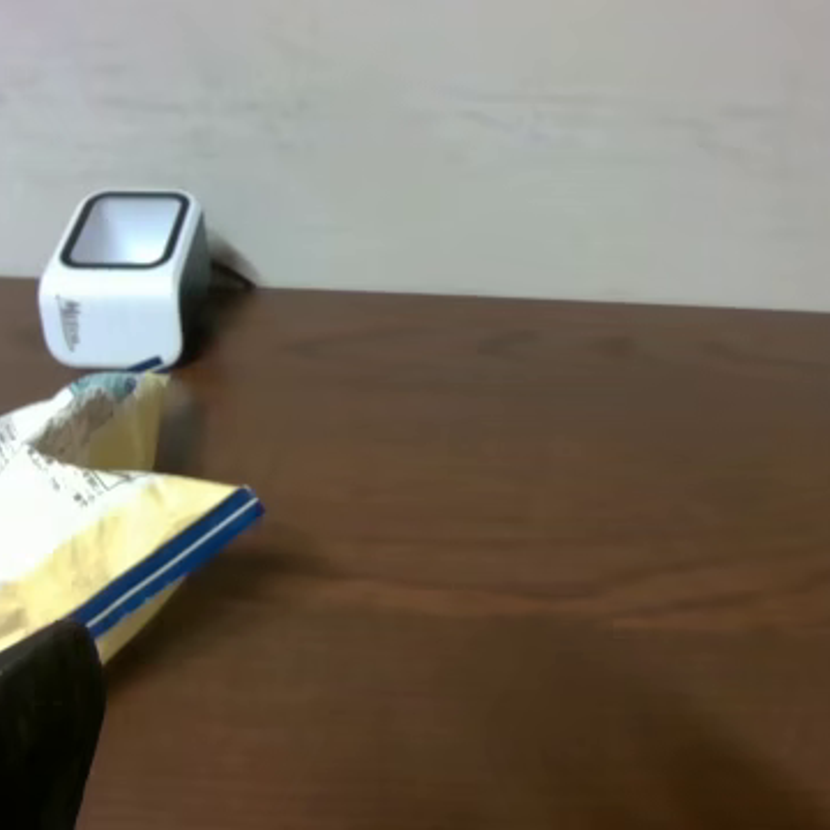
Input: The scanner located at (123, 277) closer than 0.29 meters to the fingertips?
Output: Nope
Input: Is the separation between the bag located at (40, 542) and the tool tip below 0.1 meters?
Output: Nope
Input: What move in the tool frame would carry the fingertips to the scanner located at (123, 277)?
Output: 0.218 meters to the left, 0.045 meters down, 0.381 meters forward
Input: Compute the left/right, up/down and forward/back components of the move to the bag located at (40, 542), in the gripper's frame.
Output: 0.143 meters to the left, 0.070 meters down, 0.133 meters forward
